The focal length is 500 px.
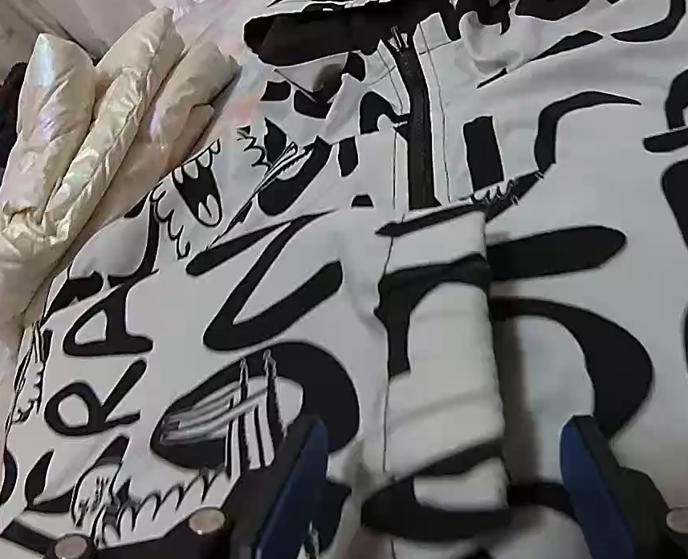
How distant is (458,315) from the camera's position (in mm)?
132

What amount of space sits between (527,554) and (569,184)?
122 millimetres

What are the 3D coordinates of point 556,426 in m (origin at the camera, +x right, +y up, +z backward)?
(0.055, -0.039, -0.117)

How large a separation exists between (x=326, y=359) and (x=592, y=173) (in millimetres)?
114

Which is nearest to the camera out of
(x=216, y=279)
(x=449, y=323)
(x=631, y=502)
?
(x=631, y=502)

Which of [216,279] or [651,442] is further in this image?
[216,279]

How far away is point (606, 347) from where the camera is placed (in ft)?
0.395

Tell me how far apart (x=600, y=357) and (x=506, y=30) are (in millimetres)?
193

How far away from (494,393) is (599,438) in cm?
3.0

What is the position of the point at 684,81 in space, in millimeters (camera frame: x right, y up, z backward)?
(133, 83, -153)

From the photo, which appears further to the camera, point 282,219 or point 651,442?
point 282,219

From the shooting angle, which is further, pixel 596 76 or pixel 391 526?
pixel 596 76

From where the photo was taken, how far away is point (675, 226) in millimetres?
125

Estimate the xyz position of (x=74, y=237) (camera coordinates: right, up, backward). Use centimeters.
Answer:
(-21.5, 3.4, -34.7)

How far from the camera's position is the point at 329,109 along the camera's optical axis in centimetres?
28.9

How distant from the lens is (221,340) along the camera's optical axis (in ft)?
0.717

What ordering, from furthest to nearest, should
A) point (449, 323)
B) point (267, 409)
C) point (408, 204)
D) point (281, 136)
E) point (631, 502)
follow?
point (281, 136)
point (408, 204)
point (267, 409)
point (449, 323)
point (631, 502)

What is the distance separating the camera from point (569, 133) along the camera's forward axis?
0.174m

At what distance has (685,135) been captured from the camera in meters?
0.139

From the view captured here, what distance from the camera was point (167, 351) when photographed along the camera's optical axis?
244 millimetres

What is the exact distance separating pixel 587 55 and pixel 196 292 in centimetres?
22.6

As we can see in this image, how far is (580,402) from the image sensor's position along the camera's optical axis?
116 millimetres

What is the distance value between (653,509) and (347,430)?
94 millimetres
